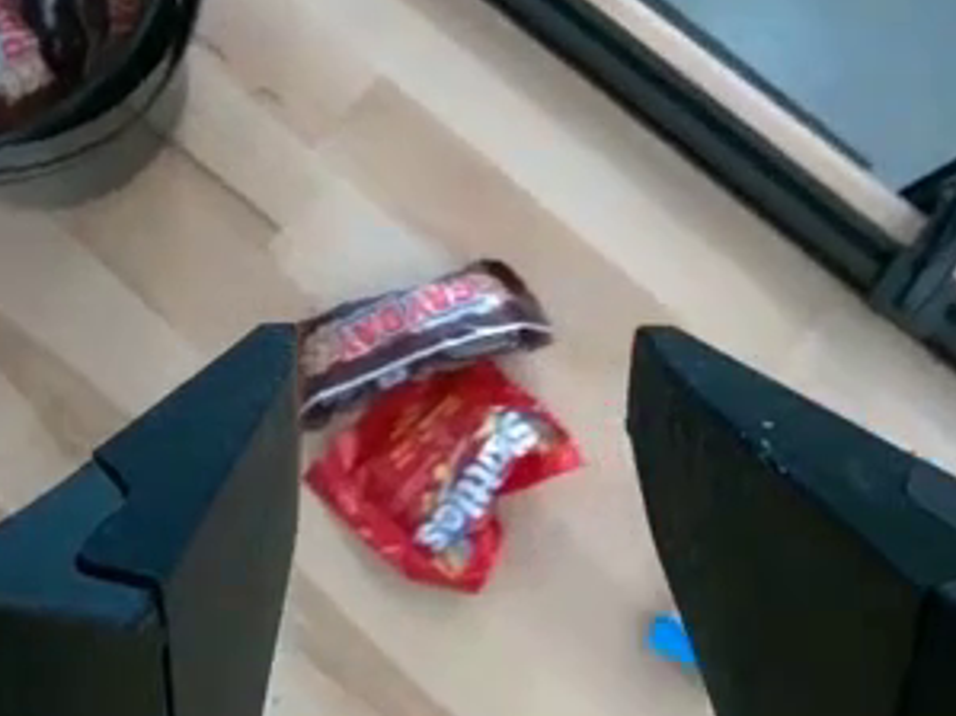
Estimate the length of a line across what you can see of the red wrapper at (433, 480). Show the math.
Real size ≈ 7.7 cm
Edges: (375, 552), (512, 383)
Size in pixels = √((512 − 375)² + (552 − 383)²) = 218 px
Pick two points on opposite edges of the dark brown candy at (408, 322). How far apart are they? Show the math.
Real size ≈ 3.0 cm
Edges: (397, 292), (425, 370)
Size in pixels = √((425 − 397)² + (370 − 292)²) = 83 px
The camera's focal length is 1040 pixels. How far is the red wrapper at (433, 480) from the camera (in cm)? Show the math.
Distance = focal length × real size ÷ size in pixels = 1040 × 7.7 ÷ 218 = 36.7 cm
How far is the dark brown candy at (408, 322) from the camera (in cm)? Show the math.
Distance = focal length × real size ÷ size in pixels = 1040 × 3.0 ÷ 83 = 37.6 cm
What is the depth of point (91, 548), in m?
0.06
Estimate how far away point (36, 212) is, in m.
0.41
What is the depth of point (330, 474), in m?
0.38
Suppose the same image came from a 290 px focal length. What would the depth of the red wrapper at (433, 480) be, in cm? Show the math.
Distance = focal length × real size ÷ size in pixels = 290 × 7.7 ÷ 218 = 10.2 cm
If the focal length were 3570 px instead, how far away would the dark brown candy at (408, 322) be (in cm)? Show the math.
Distance = focal length × real size ÷ size in pixels = 3570 × 3.0 ÷ 83 = 129.0 cm
